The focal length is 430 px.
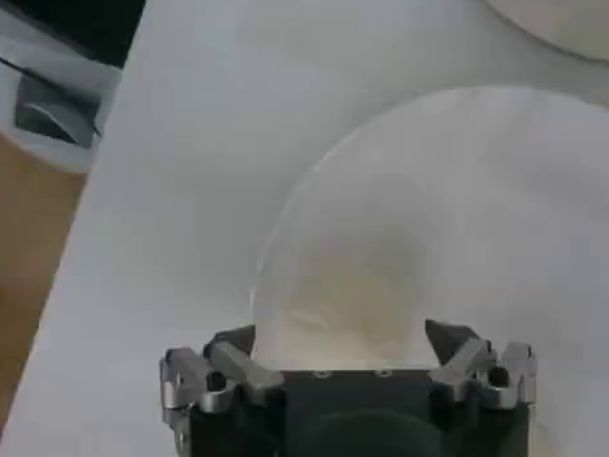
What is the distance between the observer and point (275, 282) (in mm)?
271

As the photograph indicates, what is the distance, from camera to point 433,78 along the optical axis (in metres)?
0.288

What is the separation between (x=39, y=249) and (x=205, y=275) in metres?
1.007

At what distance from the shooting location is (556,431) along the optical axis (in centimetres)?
26.4

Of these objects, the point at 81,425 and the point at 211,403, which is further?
the point at 81,425

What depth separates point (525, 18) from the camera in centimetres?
27.4

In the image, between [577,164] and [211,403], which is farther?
[577,164]

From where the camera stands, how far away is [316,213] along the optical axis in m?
0.271

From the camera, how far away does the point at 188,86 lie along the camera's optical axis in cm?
30.0

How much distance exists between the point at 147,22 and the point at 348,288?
0.771 ft

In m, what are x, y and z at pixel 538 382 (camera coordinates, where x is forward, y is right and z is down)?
(0.267, 0.152, 0.100)

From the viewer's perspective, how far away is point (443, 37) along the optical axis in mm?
289

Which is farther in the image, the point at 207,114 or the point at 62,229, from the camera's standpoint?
the point at 62,229

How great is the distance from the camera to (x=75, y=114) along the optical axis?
0.836 m

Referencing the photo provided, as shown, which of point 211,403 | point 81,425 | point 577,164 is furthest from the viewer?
point 81,425

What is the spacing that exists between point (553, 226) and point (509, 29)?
0.457 ft

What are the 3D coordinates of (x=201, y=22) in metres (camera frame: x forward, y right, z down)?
(0.303, -0.073, -0.146)

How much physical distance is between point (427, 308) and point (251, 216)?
13.3 centimetres

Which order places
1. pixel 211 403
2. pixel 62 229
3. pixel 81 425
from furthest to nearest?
pixel 62 229 → pixel 81 425 → pixel 211 403

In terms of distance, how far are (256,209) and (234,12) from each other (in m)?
0.142

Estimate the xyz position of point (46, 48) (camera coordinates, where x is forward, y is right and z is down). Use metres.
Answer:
(0.816, -0.489, -0.340)

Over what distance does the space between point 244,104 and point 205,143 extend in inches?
1.50

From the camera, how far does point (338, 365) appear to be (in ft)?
0.894
